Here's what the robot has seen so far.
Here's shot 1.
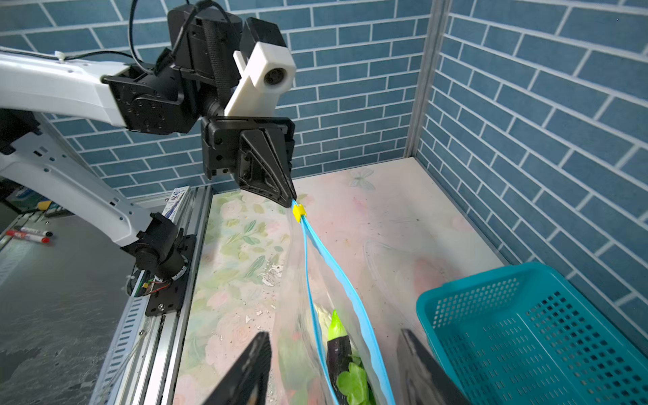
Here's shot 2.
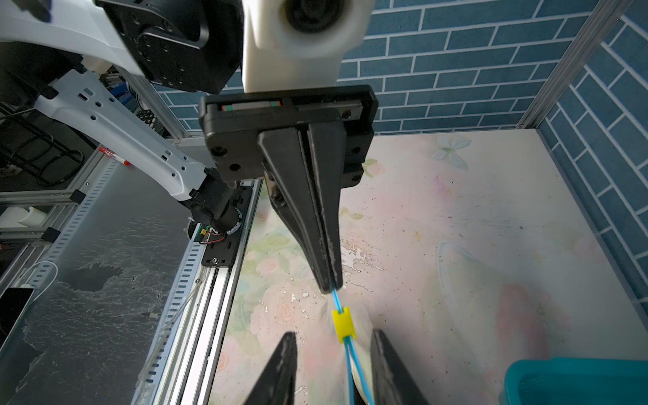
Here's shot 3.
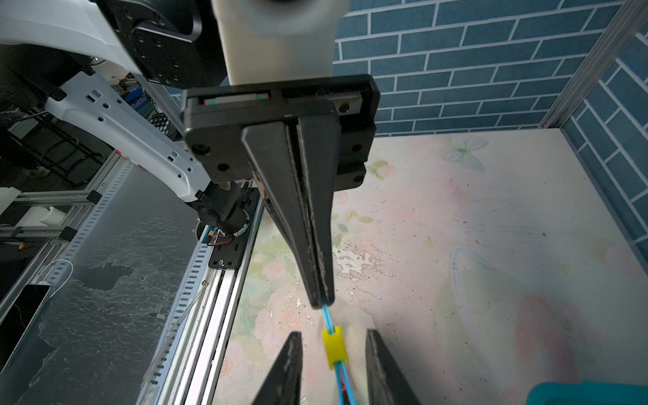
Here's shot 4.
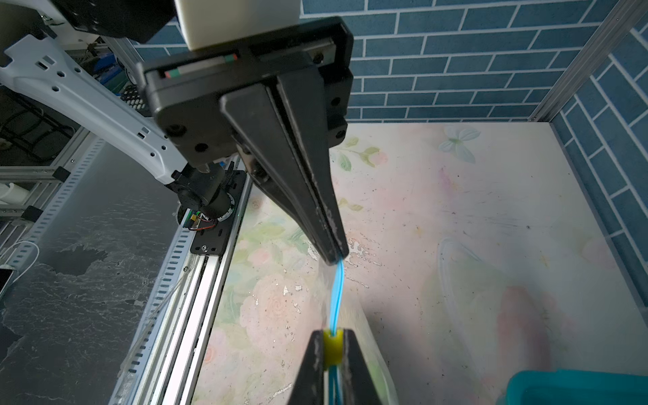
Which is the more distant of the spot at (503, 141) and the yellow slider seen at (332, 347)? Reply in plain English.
Looks like the spot at (503, 141).

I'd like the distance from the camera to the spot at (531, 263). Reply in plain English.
Roughly 41.1 cm.

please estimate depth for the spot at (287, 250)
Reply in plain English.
The camera is 46.1 cm from the spot at (287, 250).

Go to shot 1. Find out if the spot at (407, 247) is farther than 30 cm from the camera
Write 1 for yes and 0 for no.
1

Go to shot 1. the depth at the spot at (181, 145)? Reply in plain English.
Its depth is about 67.1 cm.

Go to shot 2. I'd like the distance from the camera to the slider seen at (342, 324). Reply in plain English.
10.4 cm from the camera.

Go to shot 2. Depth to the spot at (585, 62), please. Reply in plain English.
Roughly 48.4 cm.

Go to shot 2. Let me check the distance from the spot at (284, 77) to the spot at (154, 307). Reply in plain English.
Close to 54.6 cm.

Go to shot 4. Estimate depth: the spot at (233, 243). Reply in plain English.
48.1 cm.

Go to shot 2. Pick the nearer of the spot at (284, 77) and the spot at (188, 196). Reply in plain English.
That's the spot at (284, 77).

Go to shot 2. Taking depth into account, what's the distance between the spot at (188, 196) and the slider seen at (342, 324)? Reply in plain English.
Just about 38.8 cm.

